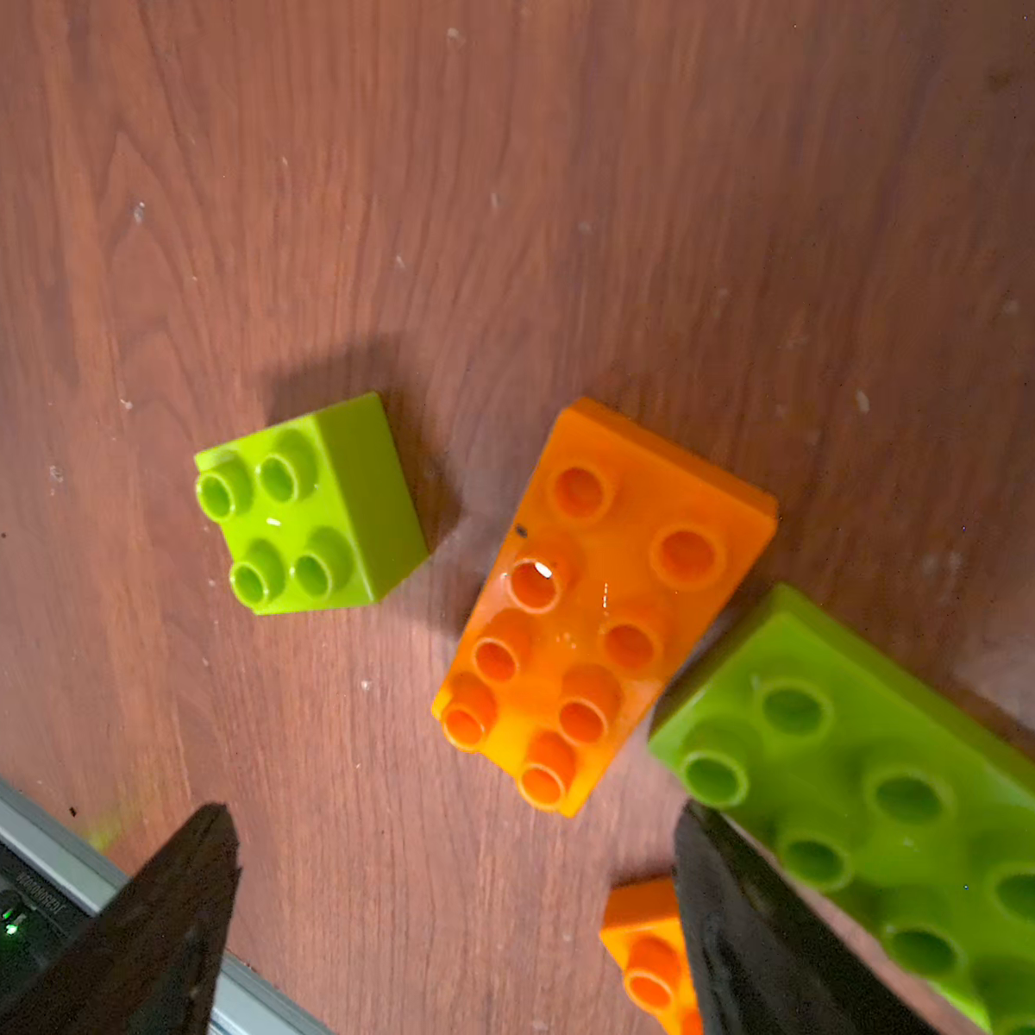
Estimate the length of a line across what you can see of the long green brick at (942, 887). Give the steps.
Physical size ≈ 3.0 cm
Edge pixels: (892, 957), (1032, 763)
Size in the image = sqrt((1032 - 892)^2 + (957 - 763)^2) = 239 px
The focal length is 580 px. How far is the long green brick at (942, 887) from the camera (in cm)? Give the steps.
Depth = focal length * physical size / size in the image = 580 * 3.0 / 239 = 7.3 cm
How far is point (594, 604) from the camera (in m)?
0.087
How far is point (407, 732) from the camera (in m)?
0.133
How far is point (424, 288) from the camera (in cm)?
9.9
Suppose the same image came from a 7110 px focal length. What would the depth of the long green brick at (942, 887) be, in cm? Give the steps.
Depth = focal length * physical size / size in the image = 7110 * 3.0 / 239 = 89.2 cm
